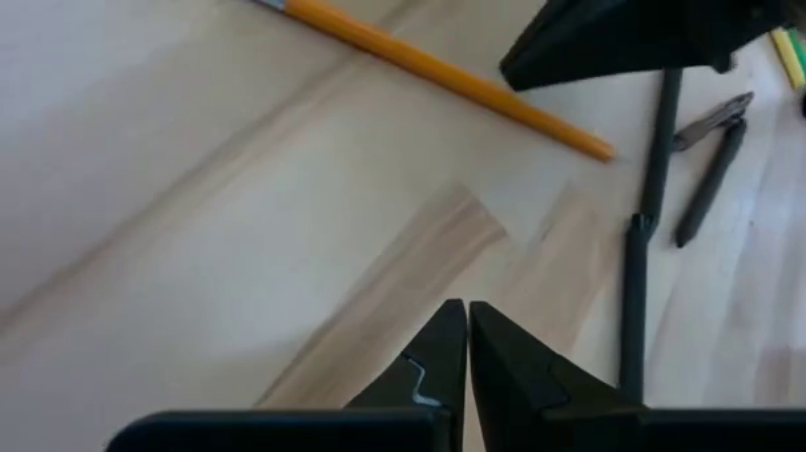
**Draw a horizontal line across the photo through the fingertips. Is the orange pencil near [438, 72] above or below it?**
above

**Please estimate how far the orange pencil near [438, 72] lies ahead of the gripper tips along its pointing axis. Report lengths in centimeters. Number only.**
8

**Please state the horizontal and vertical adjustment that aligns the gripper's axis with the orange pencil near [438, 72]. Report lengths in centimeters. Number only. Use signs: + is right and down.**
[-1, -6]

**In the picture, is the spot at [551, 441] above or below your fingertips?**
below

